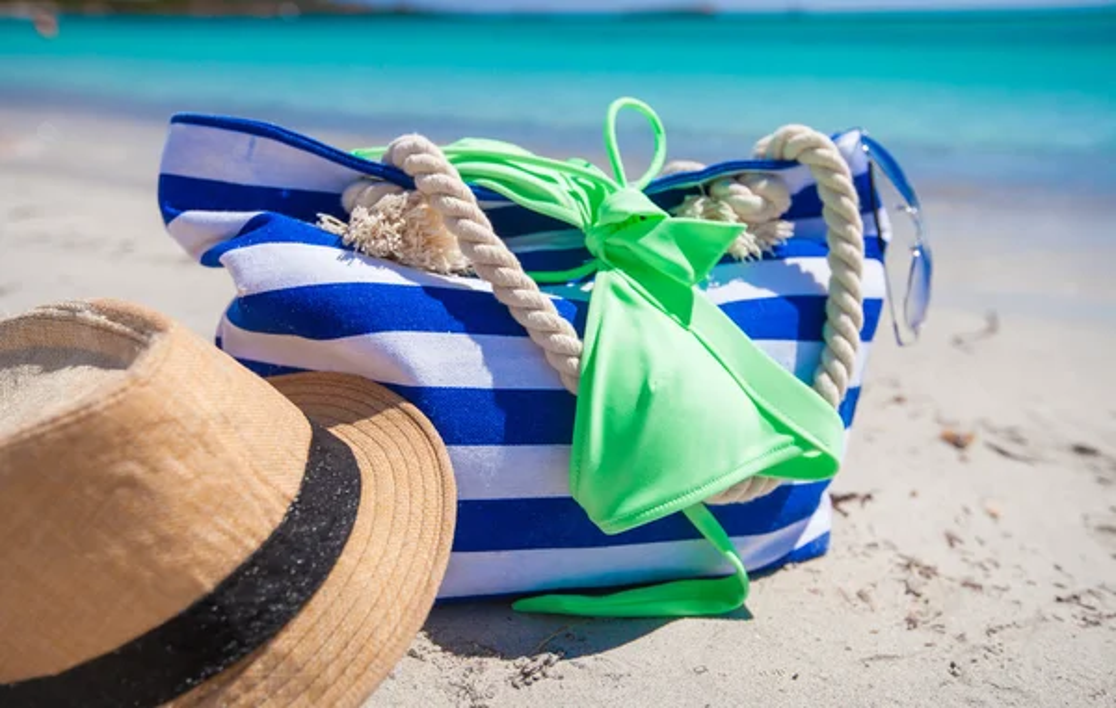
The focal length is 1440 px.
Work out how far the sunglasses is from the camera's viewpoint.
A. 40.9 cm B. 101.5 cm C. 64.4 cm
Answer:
B
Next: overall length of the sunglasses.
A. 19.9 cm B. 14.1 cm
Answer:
B
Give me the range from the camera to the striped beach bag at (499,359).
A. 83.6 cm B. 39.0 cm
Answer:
A
